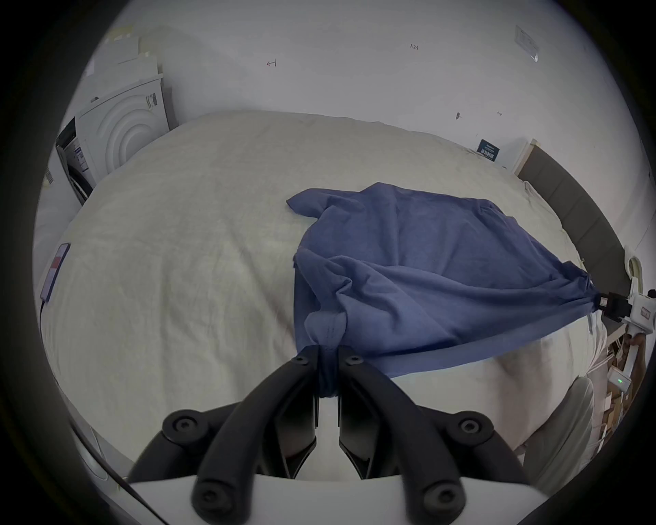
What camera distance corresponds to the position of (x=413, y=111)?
0.732 metres

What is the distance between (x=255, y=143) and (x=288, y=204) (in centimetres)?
29.4

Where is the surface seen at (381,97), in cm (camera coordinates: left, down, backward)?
(-25.8, -81.1, -69.9)

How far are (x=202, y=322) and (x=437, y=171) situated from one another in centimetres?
63.4

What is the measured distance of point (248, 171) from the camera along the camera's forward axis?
331 mm

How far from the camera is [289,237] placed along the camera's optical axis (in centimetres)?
25.1

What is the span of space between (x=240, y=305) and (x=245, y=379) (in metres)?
0.078

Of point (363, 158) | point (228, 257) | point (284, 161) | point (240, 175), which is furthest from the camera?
point (363, 158)

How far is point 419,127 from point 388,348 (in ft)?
3.666

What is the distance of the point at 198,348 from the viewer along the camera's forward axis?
15.7 centimetres

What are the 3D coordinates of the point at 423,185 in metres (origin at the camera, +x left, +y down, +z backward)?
(-0.217, -0.177, -0.387)

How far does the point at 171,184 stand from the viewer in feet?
0.961

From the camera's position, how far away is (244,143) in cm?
41.9

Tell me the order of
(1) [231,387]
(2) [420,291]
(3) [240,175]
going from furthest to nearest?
(3) [240,175] > (2) [420,291] > (1) [231,387]

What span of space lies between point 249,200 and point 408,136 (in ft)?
2.494

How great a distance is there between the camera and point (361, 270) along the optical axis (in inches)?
6.75

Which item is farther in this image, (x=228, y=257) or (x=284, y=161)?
(x=284, y=161)

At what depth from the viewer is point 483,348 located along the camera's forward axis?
0.470ft

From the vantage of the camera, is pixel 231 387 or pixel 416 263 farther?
pixel 416 263

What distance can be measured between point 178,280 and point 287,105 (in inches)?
39.01

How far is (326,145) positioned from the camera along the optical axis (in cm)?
45.2

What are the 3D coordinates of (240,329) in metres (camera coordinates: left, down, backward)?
(0.090, 0.067, -0.177)

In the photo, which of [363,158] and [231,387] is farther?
[363,158]
